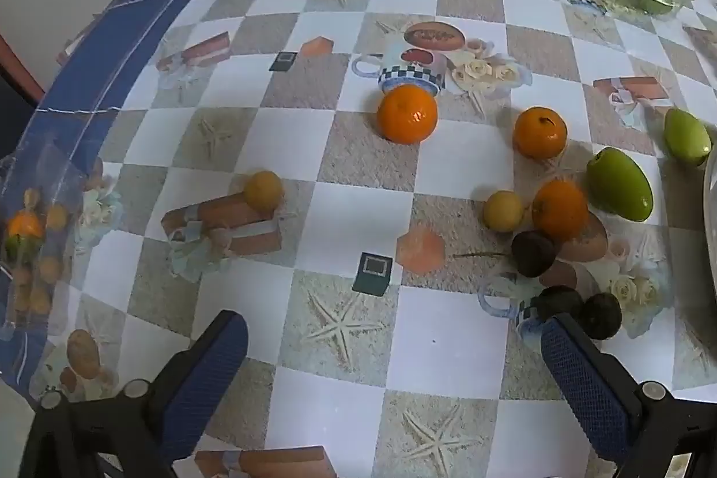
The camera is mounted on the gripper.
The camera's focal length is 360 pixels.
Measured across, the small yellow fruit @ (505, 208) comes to 2.4 centimetres.
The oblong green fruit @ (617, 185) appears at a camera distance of 20.3 centimetres.
